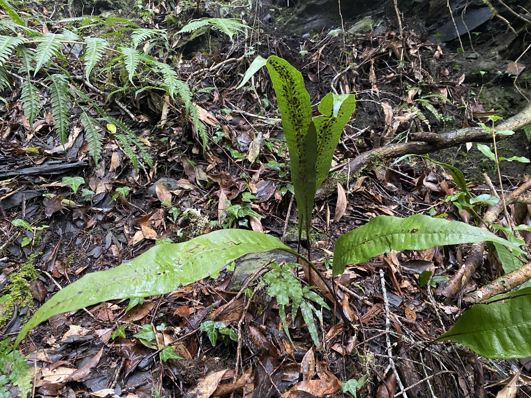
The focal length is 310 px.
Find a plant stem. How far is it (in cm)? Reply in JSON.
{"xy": [500, 179], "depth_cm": 46.4}
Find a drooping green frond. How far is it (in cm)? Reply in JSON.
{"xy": [216, 25], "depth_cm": 69.5}
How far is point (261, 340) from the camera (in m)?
0.417
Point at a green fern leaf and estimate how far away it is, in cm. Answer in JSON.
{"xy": [60, 105], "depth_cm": 48.5}
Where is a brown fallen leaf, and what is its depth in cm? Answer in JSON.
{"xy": [340, 203], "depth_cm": 60.4}
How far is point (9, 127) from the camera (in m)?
0.669
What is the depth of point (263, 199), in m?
0.638
